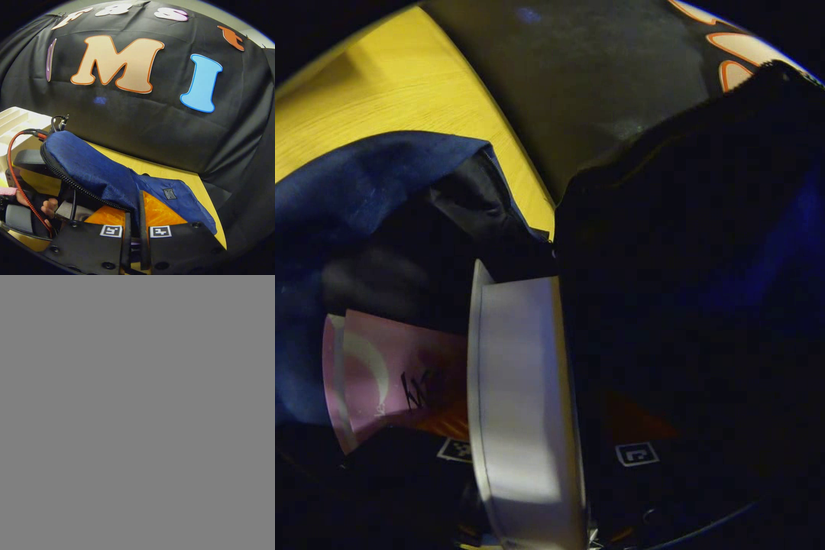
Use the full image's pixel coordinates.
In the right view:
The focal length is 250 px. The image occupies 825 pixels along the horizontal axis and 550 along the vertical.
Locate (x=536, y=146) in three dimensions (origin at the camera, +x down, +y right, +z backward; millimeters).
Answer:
(-243, -23, -358)

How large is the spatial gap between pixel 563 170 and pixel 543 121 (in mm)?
109

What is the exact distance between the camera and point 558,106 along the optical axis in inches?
10.83

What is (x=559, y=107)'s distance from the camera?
0.277 m

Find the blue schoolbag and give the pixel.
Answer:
(316, 230)

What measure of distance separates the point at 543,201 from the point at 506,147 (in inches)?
5.49

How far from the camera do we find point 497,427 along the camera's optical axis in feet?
0.203

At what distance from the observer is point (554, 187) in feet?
1.429

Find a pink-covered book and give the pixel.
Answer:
[392,375]

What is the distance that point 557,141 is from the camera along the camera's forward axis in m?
0.336

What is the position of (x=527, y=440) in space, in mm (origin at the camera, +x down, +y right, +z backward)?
(58, -7, -59)

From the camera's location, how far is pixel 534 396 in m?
0.067

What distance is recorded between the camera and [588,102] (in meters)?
0.260

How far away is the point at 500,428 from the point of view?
62 mm
